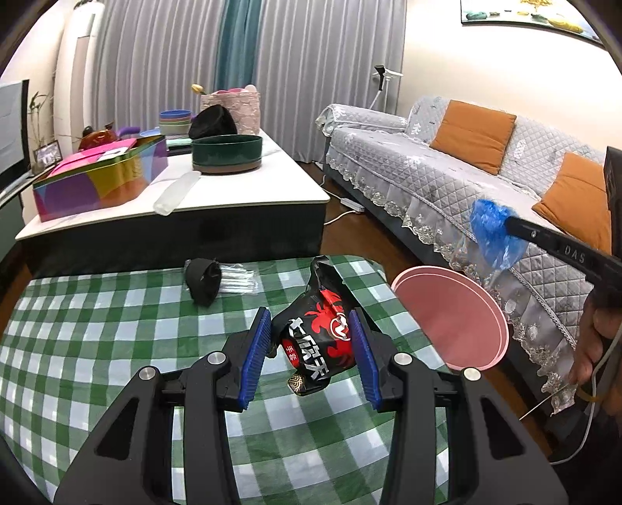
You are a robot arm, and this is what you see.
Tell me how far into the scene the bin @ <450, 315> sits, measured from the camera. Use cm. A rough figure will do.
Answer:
47 cm, roughly.
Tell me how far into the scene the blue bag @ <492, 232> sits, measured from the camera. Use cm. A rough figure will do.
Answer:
17 cm, roughly.
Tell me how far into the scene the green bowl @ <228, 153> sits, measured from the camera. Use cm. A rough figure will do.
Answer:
38 cm, roughly.
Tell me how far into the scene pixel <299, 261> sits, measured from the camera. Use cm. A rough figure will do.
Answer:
37 cm, roughly.
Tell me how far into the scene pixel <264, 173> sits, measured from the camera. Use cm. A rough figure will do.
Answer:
41 cm, roughly.
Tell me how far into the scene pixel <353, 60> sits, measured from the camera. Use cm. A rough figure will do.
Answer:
168 cm, roughly.
